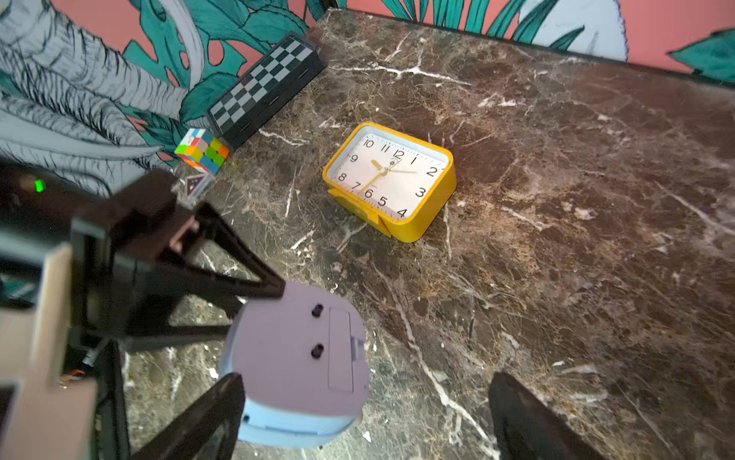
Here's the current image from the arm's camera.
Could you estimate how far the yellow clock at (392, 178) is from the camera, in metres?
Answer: About 0.305 metres.
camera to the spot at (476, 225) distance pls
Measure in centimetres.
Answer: About 27.6 centimetres.
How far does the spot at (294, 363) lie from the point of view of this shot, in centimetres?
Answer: About 15.4 centimetres.
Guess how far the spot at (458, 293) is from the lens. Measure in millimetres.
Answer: About 256 millimetres.
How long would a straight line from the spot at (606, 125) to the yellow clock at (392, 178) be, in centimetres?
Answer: About 22.7 centimetres.
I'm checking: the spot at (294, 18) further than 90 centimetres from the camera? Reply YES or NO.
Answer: NO.
